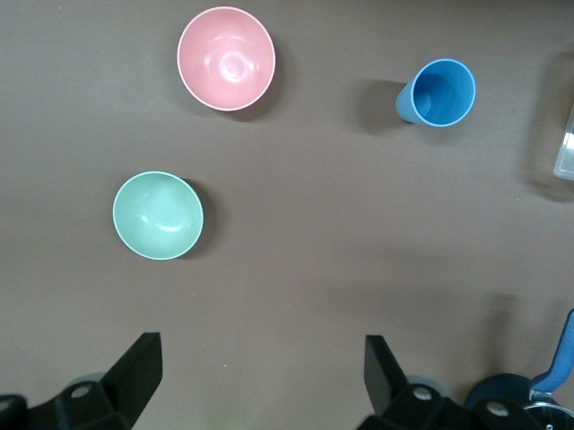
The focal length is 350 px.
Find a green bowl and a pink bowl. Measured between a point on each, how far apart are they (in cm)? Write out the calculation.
Green bowl: pixel (158, 212), depth ≈ 56.4 cm
Pink bowl: pixel (226, 51), depth ≈ 51.7 cm
Difference in the image plane ≈ 26.9 cm
Depth difference = 56.4 - 51.7 = 4.7 cm
Total distance = √(difference in the image plane² + depth difference²) = √(26.9² + 4.7²) = 27.3 cm
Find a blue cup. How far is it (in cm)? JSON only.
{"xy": [437, 98], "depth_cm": 51.7}
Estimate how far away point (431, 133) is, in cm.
54.6
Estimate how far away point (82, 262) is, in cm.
58.5
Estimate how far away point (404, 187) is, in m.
0.562
